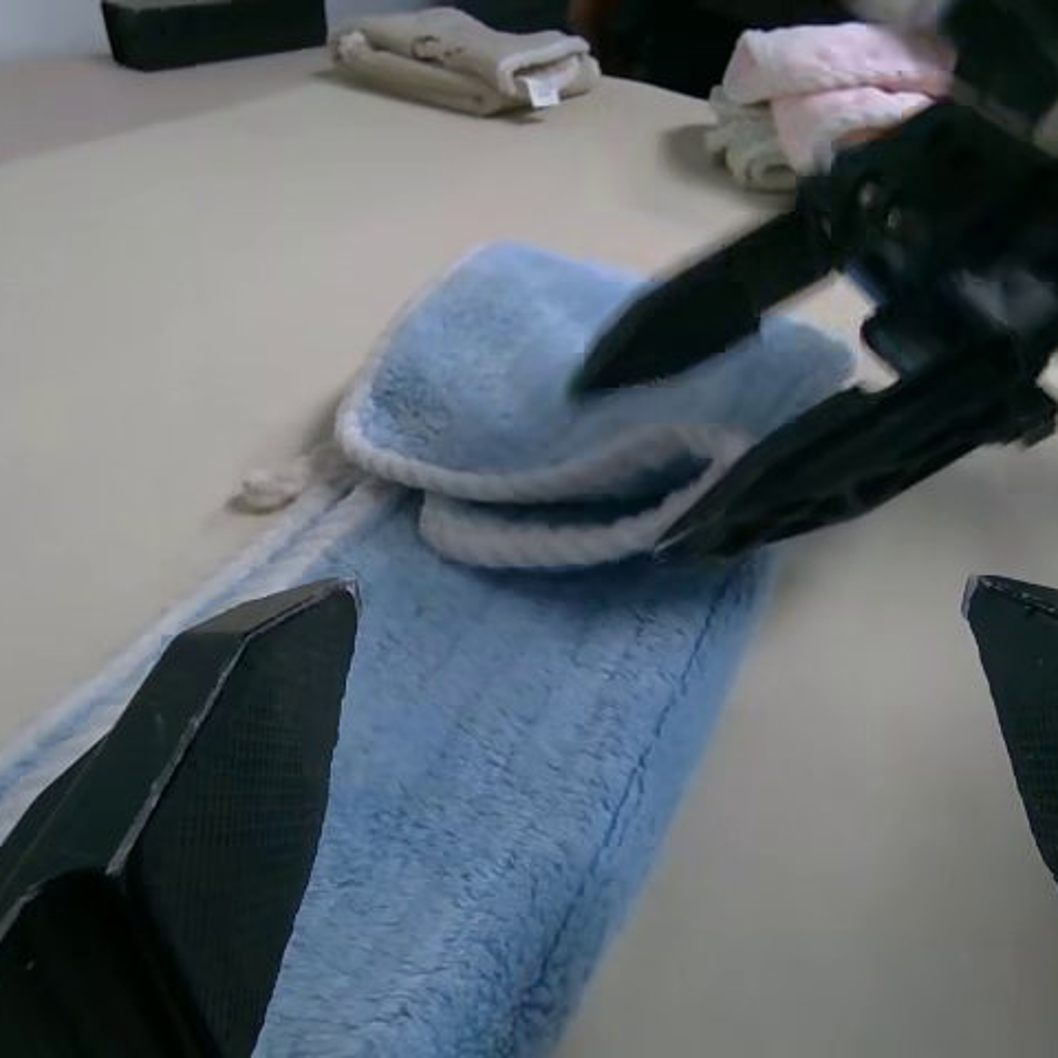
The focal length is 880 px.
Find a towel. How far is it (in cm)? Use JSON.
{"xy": [435, 56], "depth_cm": 57.2}
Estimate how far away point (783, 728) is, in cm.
18.6
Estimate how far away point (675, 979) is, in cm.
14.3
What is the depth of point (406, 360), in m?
0.247
